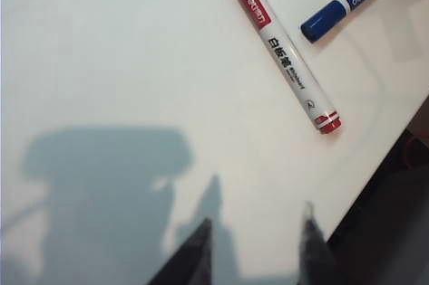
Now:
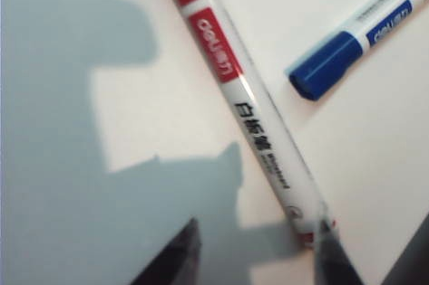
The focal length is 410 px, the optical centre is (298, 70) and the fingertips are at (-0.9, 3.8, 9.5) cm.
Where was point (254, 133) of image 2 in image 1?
[280, 56]
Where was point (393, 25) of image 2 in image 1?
out of view
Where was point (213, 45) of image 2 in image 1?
[253, 6]
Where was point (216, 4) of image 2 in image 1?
out of view
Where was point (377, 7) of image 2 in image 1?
out of view
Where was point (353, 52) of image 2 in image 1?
[339, 11]
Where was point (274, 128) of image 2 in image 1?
[292, 54]
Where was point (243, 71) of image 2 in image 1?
[271, 21]
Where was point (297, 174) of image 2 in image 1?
[309, 80]
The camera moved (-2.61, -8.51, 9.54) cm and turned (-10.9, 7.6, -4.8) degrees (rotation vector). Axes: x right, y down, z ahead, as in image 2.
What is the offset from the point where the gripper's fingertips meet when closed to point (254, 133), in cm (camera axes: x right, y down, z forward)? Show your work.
Match in image 1: (280, 56)
Lens distortion: small
With the camera's turn undone = (280, 56) rotated by (10.9, -7.6, 4.8) degrees = (228, -28)
Shift in y = -28 − 133 = -161 px
Pixels from centre = -28 − 70 = -98 px
Depth = (focal length × move down − pixels from centre × move ahead) / shift = (410 × (-8.51) − (-98) × 9.54) / (-161) = (-3489.1 − (-934.92)) / (-161) = -2554.18 / (-161) = 15.9 cm
Right of the camera = (x − centre x) × depth / focal length = (254 − 298) × 15.9 / 410 = -1.7 cm
Down from the camera = (y − centre y) × depth / focal length = (133 − 70) × 15.9 / 410 = 2.4 cm
From the fingertips = (right, down, depth) − fingertips = (-1.7, 2.4, 15.9) − (-0.9, 3.8, 9.5) = (-0.8, -1.4, 6.4) cm
Between the fingers? no
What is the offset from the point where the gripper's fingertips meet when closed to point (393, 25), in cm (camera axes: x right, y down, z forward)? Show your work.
Match in image 1: out of view, so can't triangulate
Estimated depth ≈ 18.5 cm
Right of the camera = (x − centre x) × depth / focal length = (393 − 298) × 18.5 / 410 = 4.3 cm
Down from the camera = (y − centre y) × depth / focal length = (25 − 70) × 18.5 / 410 = -2.0 cm
From the fingertips = (right, down, depth) − fingertips = (4.3, -2.0, 18.5) − (-0.9, 3.8, 9.5) = (5.2, -5.8, 9.0) cm
Between the fingers? no
